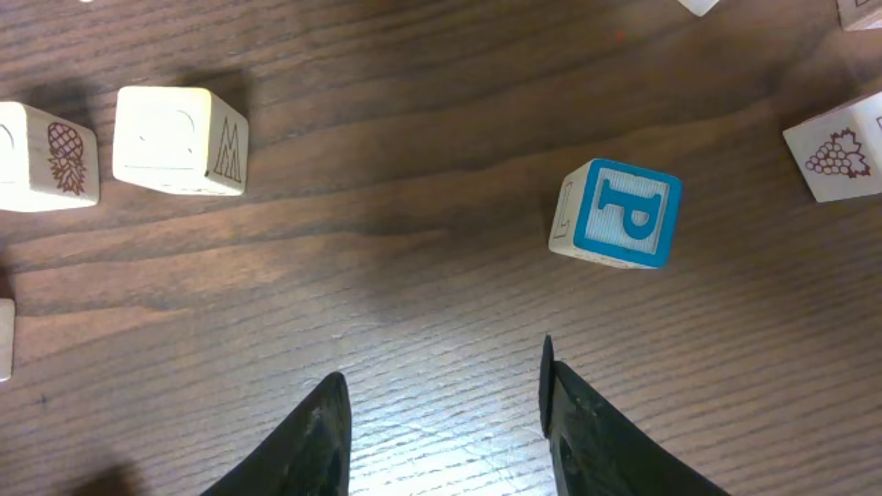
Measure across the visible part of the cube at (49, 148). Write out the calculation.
Actual size ≈ 3.3 cm
Endpoints: (49, 115), (49, 210)
Apparent size = 210 - 115 = 95 px
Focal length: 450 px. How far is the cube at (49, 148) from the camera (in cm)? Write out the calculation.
Distance from the camera = focal length · actual size / apparent size = 450 · 3.3 / 95 = 15.6 cm
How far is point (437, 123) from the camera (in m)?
0.170
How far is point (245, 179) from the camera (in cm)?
16.9
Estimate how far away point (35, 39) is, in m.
0.172
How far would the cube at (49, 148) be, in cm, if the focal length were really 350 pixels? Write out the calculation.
Distance from the camera = focal length · actual size / apparent size = 350 · 3.3 / 95 = 12.2 cm
